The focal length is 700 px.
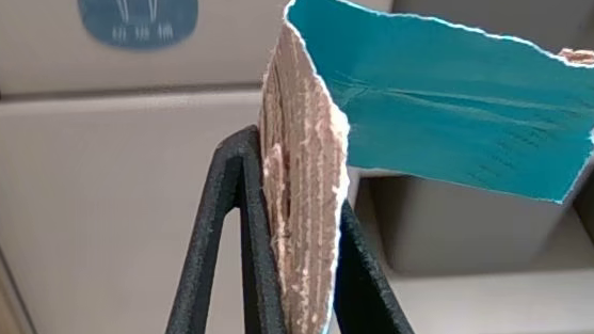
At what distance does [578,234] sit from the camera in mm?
1252

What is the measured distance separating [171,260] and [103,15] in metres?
0.35

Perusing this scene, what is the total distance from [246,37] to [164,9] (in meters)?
0.08

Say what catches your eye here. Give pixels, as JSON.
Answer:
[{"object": "folded teal scrap", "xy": [451, 108]}]

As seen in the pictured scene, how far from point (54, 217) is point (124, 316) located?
0.23 m

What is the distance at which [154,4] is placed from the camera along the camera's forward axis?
589mm

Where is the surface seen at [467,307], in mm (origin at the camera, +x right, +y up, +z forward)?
(262, -221, 1150)

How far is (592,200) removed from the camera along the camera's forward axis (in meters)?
1.23

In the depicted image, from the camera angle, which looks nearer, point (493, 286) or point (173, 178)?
point (173, 178)

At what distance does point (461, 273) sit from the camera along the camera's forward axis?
1.18 metres

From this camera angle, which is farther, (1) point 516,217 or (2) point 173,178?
(1) point 516,217

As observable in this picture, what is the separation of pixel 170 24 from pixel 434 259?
677 mm

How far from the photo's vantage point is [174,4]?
1.943ft

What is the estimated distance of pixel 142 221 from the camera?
789 mm

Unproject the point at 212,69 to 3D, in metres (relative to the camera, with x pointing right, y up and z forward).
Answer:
(-0.080, 0.091, 0.657)

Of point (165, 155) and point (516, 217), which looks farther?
point (516, 217)

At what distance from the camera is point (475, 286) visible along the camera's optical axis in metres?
1.17

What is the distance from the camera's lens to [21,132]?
0.66 meters
